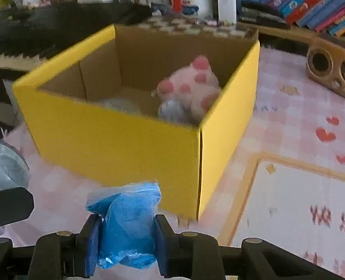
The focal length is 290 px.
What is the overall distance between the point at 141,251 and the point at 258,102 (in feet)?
1.270

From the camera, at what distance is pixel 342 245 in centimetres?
25.5

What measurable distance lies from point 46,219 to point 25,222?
0.026 metres

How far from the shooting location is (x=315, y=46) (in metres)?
0.474

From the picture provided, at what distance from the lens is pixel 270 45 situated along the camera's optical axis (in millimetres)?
673

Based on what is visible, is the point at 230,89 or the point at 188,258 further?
the point at 230,89

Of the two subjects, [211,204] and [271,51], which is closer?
[211,204]

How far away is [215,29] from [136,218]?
56.0 centimetres

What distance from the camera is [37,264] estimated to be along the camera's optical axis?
0.067 metres

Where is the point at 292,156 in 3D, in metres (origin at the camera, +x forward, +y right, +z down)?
(0.359, 0.158, 0.020)

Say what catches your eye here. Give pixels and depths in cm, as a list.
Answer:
- wooden radio [340,72]: 45.1 cm
- pink plush toy [191,84]: 37.6 cm
- crumpled blue plastic bag [128,229]: 12.2 cm
- yellow box [120,142]: 26.6 cm

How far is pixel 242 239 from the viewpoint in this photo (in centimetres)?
27.3

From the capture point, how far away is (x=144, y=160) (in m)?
0.268

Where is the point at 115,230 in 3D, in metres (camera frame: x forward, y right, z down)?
(0.121, -0.024, 0.040)

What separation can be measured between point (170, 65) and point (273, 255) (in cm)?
38.8

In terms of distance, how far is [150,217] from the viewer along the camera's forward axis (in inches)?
5.09

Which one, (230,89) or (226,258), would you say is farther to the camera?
(230,89)

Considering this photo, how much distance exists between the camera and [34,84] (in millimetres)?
328
